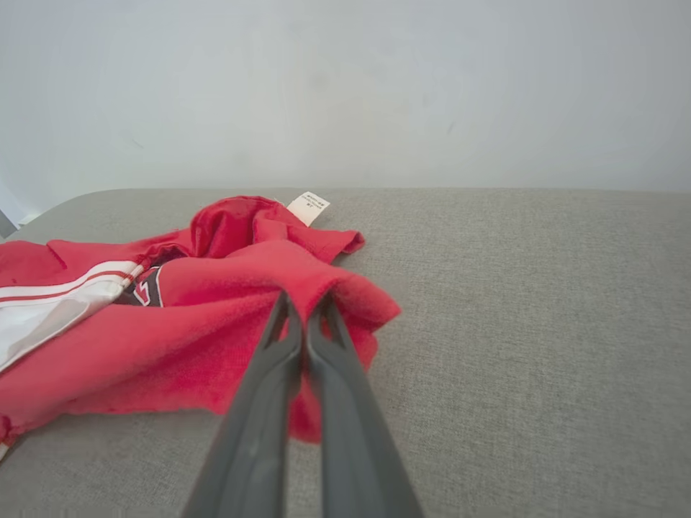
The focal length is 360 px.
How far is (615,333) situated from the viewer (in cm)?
19.4

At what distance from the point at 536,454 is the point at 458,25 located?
396mm

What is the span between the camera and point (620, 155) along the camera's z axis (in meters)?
0.417

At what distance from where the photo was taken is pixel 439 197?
308mm

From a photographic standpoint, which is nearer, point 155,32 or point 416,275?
point 416,275

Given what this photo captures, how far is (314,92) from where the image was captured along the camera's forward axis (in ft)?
1.514

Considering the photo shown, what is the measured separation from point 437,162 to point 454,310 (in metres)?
0.318

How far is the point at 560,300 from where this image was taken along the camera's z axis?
0.213 metres

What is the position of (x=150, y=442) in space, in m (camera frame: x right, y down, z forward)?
(-0.102, 0.096, 0.176)

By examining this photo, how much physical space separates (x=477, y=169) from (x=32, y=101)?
2.620 ft

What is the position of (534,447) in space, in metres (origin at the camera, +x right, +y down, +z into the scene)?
(0.082, 0.082, 0.159)

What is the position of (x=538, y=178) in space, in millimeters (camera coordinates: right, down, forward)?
(241, -102, 460)

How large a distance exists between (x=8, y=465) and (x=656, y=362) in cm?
34.7

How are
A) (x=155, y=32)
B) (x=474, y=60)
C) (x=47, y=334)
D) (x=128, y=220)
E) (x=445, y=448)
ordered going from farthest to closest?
(x=155, y=32), (x=474, y=60), (x=128, y=220), (x=47, y=334), (x=445, y=448)

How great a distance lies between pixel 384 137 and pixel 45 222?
16.55 inches

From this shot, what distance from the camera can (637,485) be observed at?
145 mm

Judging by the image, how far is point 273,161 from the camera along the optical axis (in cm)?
55.1

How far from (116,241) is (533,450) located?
0.342 metres

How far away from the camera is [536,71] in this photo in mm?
385

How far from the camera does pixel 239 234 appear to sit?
250 mm

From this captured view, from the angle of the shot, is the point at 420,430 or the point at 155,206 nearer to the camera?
the point at 420,430

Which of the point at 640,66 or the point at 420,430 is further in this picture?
the point at 640,66

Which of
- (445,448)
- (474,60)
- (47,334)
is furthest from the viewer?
(474,60)
